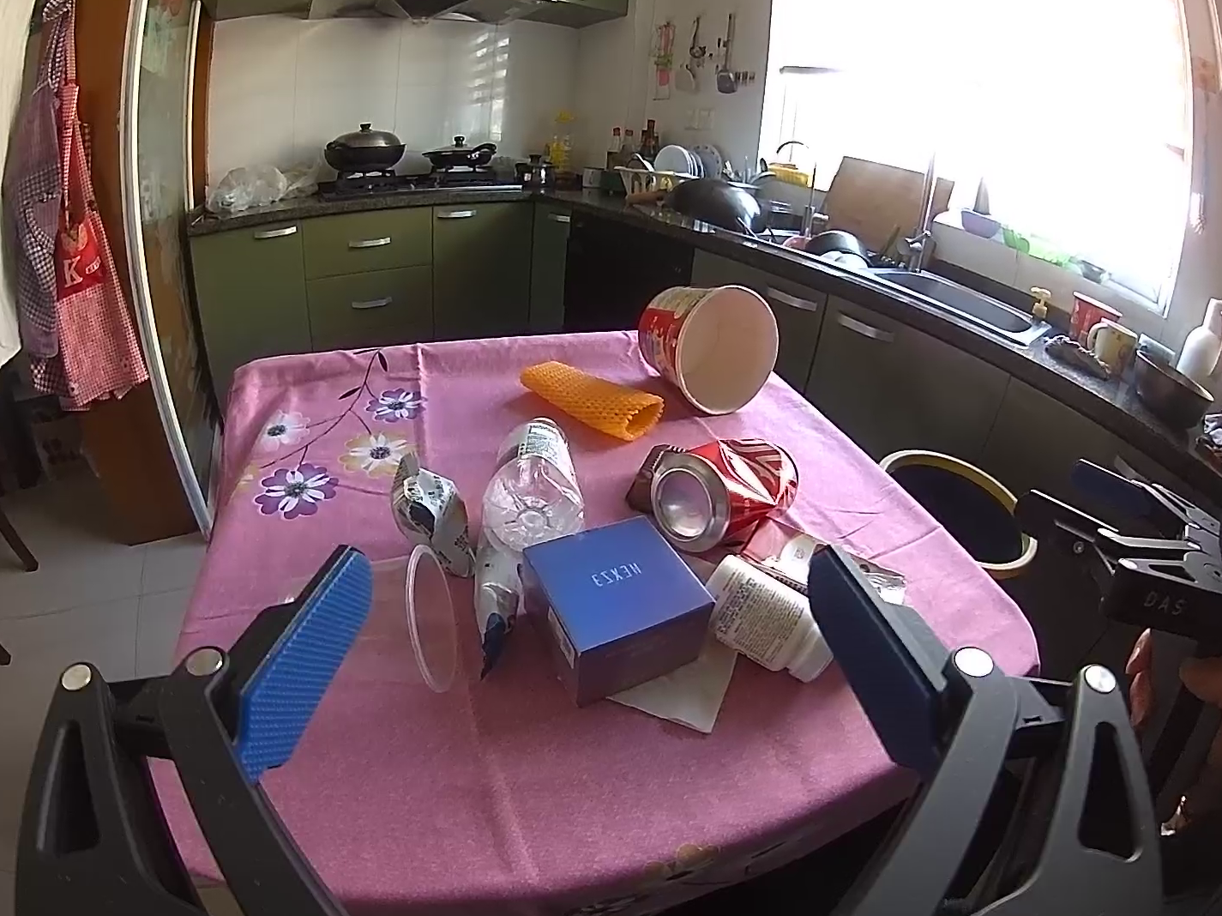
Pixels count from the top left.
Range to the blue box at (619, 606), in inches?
9.7 in
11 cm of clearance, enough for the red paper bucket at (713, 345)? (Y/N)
N
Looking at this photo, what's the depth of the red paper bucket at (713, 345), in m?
0.537 m
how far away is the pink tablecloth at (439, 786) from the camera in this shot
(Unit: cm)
19.5 cm
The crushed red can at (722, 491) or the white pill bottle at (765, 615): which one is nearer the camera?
the white pill bottle
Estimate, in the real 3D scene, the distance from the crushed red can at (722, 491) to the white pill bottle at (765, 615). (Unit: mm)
82 mm
